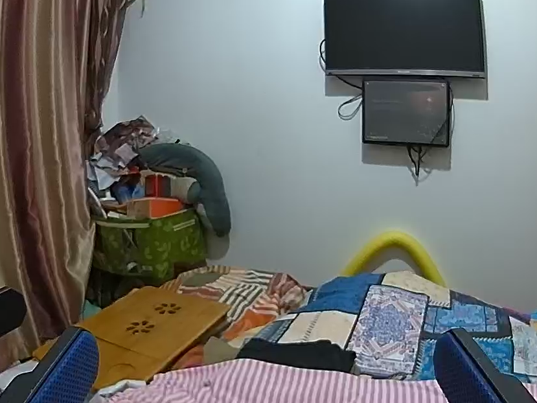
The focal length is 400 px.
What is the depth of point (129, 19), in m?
2.234
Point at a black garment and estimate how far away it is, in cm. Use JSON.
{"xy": [320, 354], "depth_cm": 77.4}
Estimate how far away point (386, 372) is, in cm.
79.9
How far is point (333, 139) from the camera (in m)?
1.860
